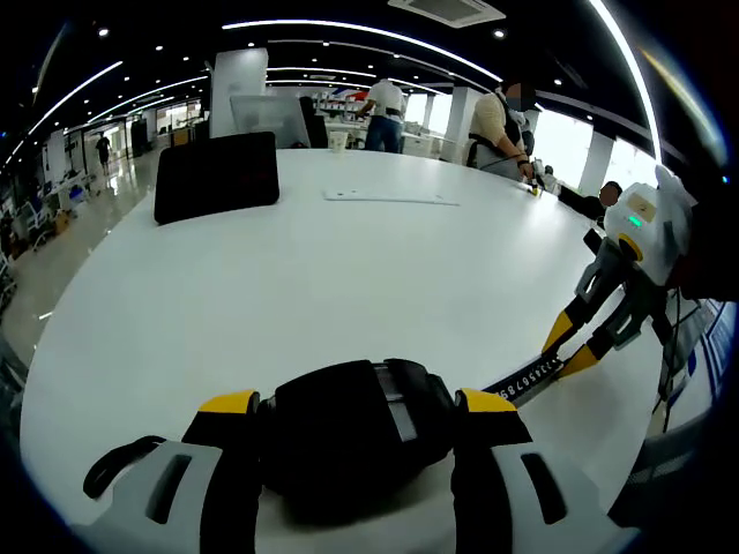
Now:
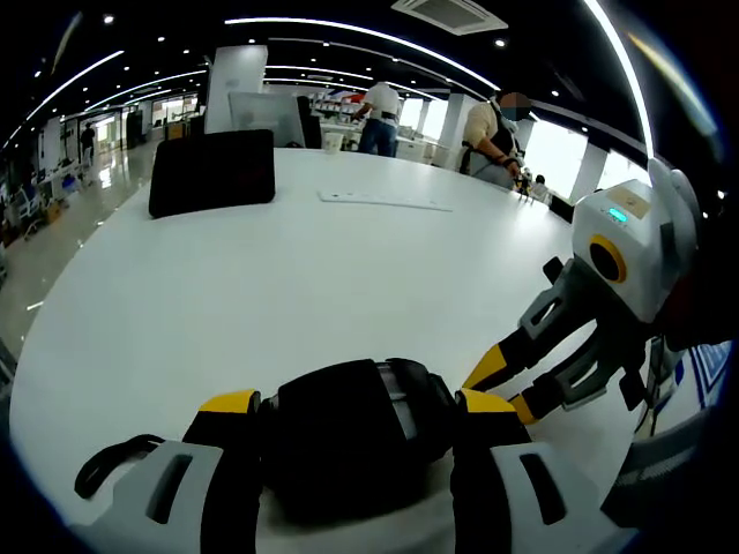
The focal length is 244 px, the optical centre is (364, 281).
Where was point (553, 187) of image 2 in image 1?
[562, 177]
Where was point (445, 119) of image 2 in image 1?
[450, 113]
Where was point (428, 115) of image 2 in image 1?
[434, 110]
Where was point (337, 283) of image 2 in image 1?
[343, 282]
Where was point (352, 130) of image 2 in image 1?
[358, 128]
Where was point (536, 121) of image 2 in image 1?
[541, 111]
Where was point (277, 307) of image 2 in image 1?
[282, 308]
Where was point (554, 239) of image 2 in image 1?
[565, 229]
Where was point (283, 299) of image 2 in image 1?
[288, 300]
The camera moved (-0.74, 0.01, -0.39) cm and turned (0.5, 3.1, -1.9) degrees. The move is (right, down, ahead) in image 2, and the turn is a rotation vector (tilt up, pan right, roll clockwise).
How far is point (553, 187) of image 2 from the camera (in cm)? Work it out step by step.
In image 1: (562, 177)
Lens distortion: too large to triangulate
Depth ≈ 388.1 cm
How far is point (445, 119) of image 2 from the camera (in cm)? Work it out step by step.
In image 1: (450, 113)
Lens distortion: too large to triangulate
Depth ≈ 483.1 cm
